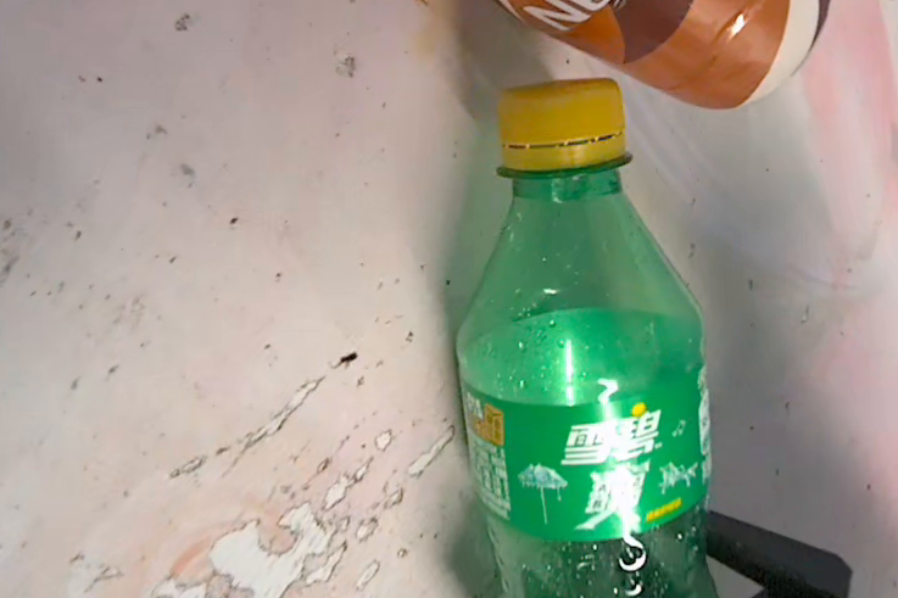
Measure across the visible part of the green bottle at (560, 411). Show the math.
Physical span: about 5.7 cm
Edges: (466, 418), (705, 401)
Span in pixels = sqrt((705 - 466)^2 + (418 - 401)^2) = 240 px
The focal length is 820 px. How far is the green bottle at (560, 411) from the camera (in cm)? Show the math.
Depth = focal length * physical span / span in pixels = 820 * 5.7 / 240 = 19.5 cm
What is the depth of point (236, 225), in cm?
17.7
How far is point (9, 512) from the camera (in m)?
0.152
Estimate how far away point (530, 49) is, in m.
0.231
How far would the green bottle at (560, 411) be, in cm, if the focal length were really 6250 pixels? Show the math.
Depth = focal length * physical span / span in pixels = 6250 * 5.7 / 240 = 148.4 cm
